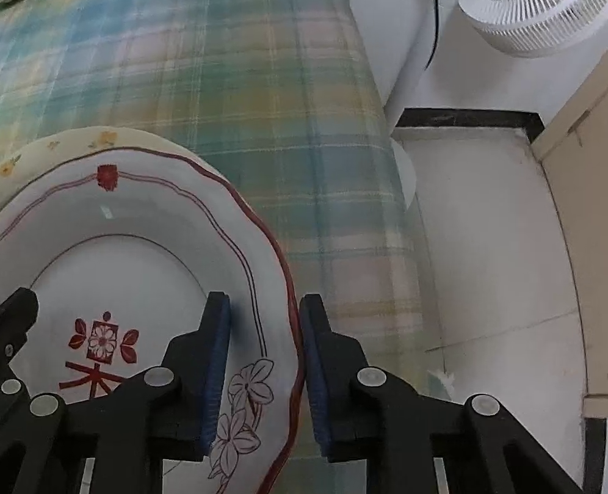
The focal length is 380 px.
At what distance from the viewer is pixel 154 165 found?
0.13m

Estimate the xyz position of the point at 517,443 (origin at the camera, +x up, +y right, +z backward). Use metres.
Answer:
(-0.040, 0.044, -0.060)

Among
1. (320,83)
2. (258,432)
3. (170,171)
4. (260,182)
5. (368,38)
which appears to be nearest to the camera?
(258,432)

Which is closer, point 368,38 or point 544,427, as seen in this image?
point 368,38

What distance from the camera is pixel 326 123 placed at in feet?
0.69

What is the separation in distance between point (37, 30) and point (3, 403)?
1.109 ft

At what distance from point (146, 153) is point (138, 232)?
0.103 feet

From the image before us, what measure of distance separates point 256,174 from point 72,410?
0.16m

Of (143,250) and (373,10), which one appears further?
(373,10)

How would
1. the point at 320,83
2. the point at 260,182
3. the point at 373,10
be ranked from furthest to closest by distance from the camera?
the point at 373,10
the point at 320,83
the point at 260,182

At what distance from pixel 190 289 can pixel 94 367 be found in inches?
2.09

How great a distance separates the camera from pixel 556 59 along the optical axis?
2.422 feet

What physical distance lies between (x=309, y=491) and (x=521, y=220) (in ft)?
3.55

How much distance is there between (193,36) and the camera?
0.756 feet

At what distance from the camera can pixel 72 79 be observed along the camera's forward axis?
0.22 meters

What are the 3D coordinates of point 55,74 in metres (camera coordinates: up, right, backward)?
(0.128, -0.187, -0.218)

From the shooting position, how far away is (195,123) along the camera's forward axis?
208mm

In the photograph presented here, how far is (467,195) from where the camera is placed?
3.316ft

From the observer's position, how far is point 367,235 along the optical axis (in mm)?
193

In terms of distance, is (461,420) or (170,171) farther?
(170,171)

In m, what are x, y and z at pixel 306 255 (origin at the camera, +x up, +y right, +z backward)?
(-0.004, 0.001, -0.188)

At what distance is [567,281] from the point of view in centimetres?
95.0
